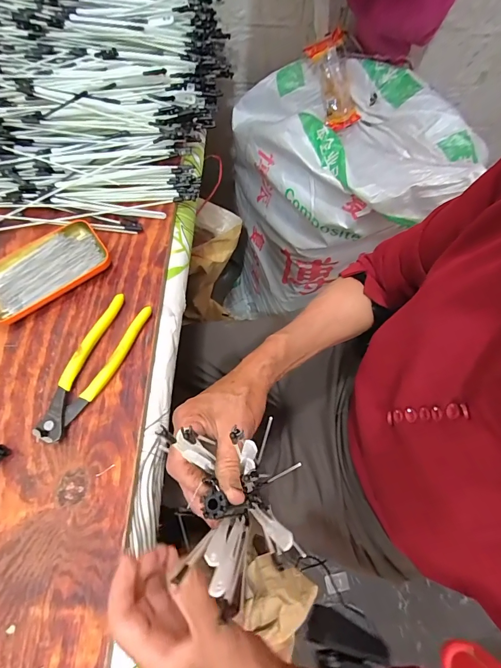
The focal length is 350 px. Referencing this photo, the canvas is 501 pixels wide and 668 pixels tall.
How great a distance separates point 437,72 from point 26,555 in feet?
3.553

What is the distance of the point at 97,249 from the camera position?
17.11 inches

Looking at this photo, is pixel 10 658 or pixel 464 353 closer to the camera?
pixel 464 353

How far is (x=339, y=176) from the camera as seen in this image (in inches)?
22.67

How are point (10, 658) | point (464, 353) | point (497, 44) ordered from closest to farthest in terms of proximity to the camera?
point (464, 353) < point (10, 658) < point (497, 44)

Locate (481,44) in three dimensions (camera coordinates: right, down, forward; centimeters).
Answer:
(47.4, -59.5, 72.6)

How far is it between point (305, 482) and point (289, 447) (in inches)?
2.02

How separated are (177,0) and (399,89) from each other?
38.8 cm

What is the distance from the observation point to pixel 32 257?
0.420 metres

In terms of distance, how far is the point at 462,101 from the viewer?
82.3 cm

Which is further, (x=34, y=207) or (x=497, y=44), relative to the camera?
(x=497, y=44)

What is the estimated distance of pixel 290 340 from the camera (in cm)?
37.3

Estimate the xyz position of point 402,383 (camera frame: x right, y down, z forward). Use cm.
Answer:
(13.7, 4.5, 31.9)

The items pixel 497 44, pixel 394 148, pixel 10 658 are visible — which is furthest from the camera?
pixel 497 44

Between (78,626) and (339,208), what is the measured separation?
0.635 meters

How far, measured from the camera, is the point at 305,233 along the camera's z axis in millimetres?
660

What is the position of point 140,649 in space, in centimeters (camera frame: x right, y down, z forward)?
(-7.7, 22.1, 24.8)

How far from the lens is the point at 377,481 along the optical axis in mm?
387

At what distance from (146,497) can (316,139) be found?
0.604 meters

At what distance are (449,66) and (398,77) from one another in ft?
0.827

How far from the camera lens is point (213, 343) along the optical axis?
0.628 metres

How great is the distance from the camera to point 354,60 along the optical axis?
63.6 cm

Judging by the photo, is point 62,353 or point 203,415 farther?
point 62,353
